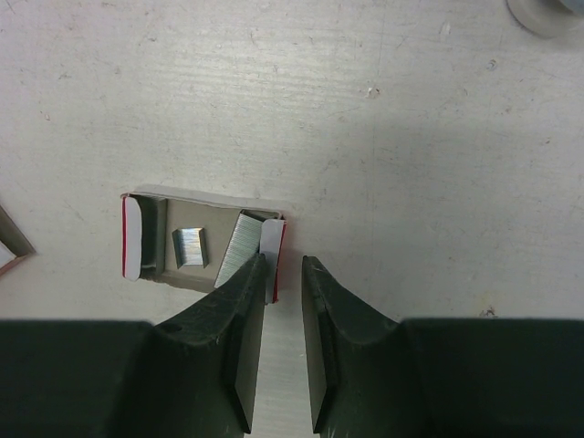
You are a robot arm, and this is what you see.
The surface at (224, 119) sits 0.147 metres from the camera.
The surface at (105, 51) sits 0.146 metres from the camera.
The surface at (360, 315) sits 0.083 metres from the camera.
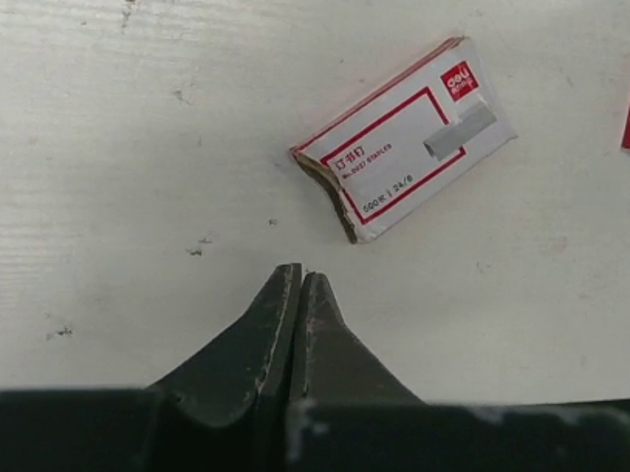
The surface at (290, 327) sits 0.104 metres from the camera.
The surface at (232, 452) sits 0.048 metres from the camera.
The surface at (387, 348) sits 0.226 metres from the camera.
